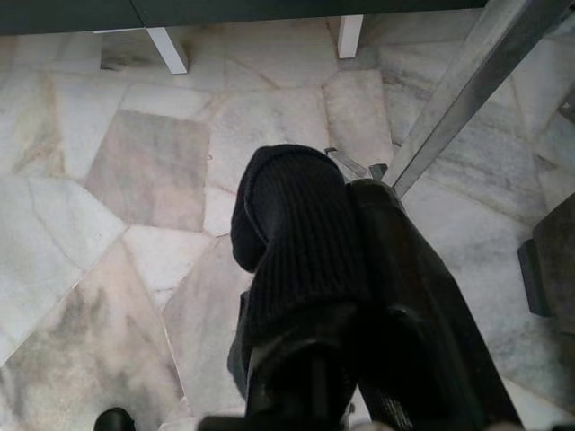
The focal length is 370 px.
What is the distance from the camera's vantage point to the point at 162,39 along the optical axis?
752mm

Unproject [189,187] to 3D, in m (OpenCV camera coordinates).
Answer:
(-0.211, -0.054, 0.777)

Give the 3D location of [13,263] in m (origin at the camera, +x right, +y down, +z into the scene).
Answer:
(-0.573, 0.106, 0.755)

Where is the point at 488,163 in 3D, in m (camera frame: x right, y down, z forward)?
(0.421, -0.102, 0.763)

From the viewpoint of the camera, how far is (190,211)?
76.2 centimetres

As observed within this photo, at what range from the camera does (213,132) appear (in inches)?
31.88

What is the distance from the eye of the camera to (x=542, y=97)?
2.620 feet

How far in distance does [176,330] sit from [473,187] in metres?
0.660

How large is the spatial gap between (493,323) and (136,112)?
872mm

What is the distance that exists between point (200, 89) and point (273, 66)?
177mm

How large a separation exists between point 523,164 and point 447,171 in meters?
0.158

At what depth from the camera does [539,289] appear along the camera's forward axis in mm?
642

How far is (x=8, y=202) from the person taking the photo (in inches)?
31.31

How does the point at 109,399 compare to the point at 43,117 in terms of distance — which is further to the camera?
the point at 43,117

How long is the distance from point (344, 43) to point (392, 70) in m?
0.127

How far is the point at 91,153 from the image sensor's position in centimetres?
81.5

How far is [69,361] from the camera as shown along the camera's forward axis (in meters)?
0.693

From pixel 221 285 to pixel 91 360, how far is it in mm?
283

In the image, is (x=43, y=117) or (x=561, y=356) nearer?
(x=561, y=356)

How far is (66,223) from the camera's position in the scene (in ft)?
2.536

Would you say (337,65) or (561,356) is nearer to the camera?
(561,356)
